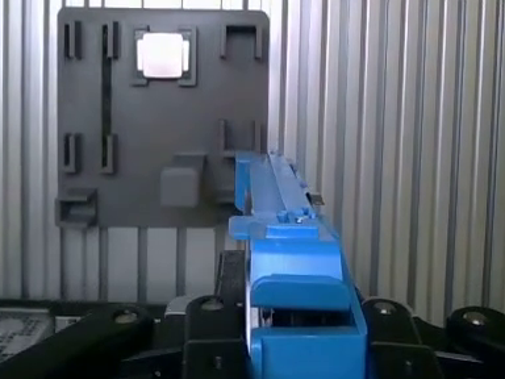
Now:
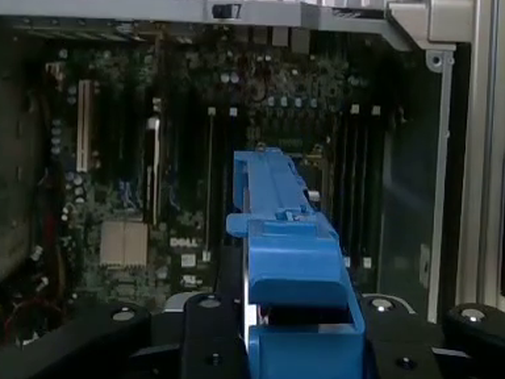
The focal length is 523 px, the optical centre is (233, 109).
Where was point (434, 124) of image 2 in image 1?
out of view
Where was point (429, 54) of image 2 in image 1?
out of view
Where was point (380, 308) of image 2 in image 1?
on the gripper
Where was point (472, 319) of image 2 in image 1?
on the gripper
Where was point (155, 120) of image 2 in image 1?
out of view
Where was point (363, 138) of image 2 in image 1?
out of view
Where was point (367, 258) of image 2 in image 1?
out of view
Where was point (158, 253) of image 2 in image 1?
out of view
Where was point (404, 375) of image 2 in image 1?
on the gripper
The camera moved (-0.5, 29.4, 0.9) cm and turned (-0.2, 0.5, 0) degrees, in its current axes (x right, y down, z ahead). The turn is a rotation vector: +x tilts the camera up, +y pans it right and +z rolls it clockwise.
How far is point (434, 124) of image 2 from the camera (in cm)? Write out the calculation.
Same point in image 1: out of view, so can't triangulate
Estimated depth ~ 37.7 cm
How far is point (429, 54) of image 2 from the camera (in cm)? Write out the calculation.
Same point in image 1: out of view, so can't triangulate
Estimated depth ~ 35.9 cm
